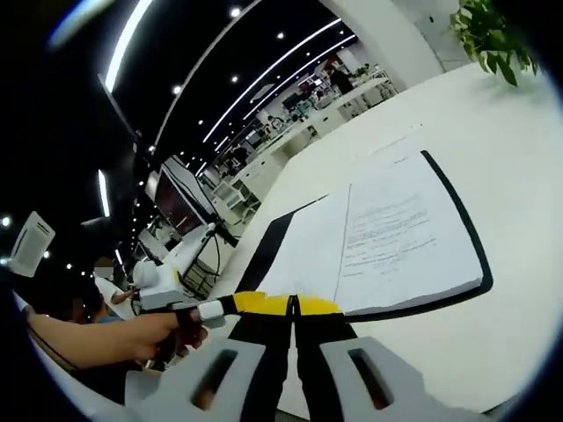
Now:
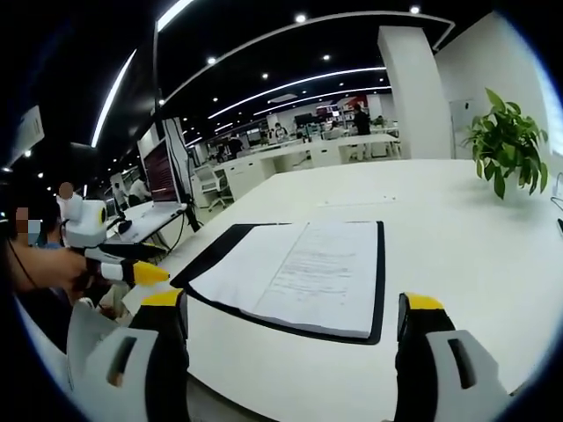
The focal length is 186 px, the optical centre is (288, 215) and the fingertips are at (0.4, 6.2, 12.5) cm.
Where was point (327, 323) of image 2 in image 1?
[433, 287]
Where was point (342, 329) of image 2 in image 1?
[452, 287]
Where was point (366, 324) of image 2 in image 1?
[476, 268]
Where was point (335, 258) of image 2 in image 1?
[399, 206]
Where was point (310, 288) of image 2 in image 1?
[391, 253]
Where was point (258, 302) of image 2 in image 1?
[335, 296]
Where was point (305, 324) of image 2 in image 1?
[408, 301]
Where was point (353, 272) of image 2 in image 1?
[429, 214]
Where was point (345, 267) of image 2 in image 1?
[417, 212]
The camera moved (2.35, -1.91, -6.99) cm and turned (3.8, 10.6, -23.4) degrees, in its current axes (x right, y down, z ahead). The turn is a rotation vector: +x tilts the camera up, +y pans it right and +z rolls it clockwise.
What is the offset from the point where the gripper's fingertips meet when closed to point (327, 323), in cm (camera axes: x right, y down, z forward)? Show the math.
In image 1: (433, 287)
Lens distortion: too large to triangulate
Depth ~ 22.1 cm
Right of the camera ~ 5.4 cm
Down from the camera ~ 14.7 cm
Offset = (right, down, depth) - fingertips = (5.4, 14.7, 22.1) - (0.4, 6.2, 12.5) = (5.0, 8.5, 9.6) cm
Is that point where the fingertips would close? no
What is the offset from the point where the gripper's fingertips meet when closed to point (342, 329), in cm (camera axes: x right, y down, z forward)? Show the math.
In image 1: (452, 287)
Lens distortion: too large to triangulate
Depth ~ 20.4 cm
Right of the camera ~ 7.1 cm
Down from the camera ~ 14.9 cm
Offset = (right, down, depth) - fingertips = (7.1, 14.9, 20.4) - (0.4, 6.2, 12.5) = (6.7, 8.7, 7.9) cm
Is that point where the fingertips would close? no
